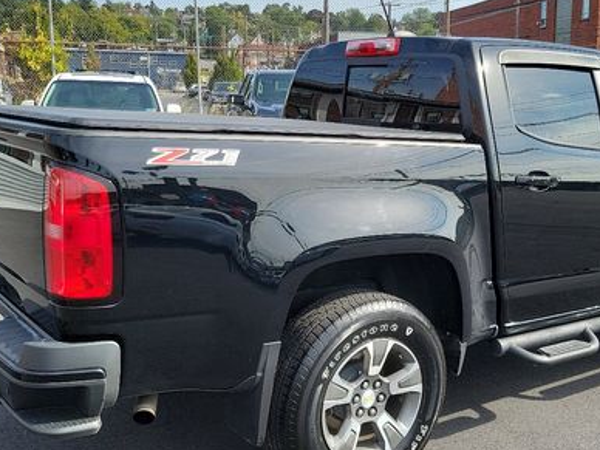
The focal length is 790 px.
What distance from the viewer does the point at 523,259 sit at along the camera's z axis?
3750 mm

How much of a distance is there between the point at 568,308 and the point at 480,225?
87 cm

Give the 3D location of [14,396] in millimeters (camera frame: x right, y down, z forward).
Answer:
(-974, 590, 2802)

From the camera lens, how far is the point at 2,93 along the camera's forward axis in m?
20.6

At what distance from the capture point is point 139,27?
2194 centimetres

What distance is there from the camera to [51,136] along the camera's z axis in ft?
9.17

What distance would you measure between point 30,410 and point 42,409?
53 millimetres

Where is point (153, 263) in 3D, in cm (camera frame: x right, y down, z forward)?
(-51, 14, 281)

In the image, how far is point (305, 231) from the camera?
306 centimetres

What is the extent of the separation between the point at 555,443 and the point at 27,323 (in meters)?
2.49

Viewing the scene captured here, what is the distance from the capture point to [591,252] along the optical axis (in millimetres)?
4027

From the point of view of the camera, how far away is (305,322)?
3.19 metres

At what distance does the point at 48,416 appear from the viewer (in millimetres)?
2826

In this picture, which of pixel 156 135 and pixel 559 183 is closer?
pixel 156 135

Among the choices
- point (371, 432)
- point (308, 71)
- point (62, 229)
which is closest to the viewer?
point (62, 229)

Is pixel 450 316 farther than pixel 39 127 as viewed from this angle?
Yes

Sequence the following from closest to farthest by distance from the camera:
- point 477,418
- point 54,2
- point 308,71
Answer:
point 477,418, point 308,71, point 54,2

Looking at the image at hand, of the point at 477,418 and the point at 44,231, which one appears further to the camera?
the point at 477,418

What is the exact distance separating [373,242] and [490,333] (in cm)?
94

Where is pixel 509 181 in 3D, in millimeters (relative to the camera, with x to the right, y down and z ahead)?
(983, -204, 3635)

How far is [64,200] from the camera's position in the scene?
2.72 metres

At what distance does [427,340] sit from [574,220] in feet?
3.64

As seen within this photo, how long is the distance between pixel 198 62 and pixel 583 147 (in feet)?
49.1
